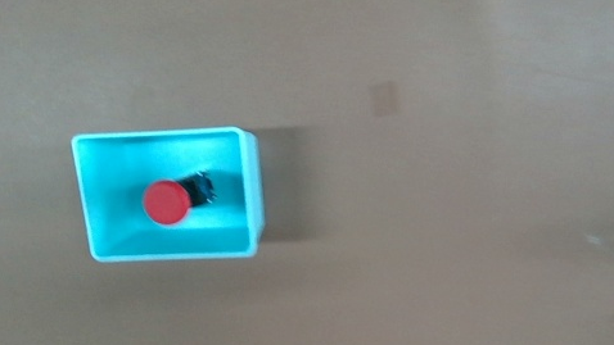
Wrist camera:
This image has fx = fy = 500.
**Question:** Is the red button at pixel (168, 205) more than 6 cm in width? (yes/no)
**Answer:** No.

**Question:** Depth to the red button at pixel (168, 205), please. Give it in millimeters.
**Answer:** 408 mm.

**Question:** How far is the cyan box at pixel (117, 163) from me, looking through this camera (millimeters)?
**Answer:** 461 mm.

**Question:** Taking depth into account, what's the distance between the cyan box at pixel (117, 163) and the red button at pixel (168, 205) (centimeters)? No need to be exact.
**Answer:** 10 cm.

